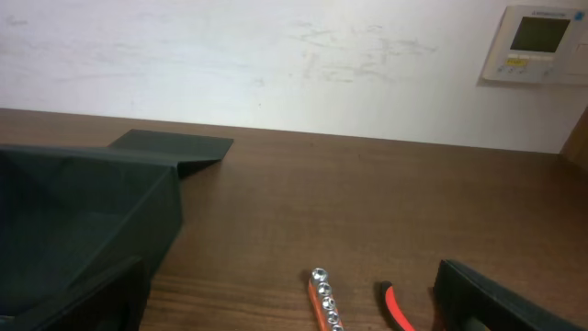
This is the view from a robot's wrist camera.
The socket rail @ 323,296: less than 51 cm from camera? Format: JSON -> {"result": true}
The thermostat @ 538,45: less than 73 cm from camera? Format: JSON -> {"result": true}
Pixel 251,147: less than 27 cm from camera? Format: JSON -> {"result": false}
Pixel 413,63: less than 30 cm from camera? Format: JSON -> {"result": false}
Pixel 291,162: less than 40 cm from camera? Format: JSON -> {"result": false}
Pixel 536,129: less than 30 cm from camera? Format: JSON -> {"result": false}
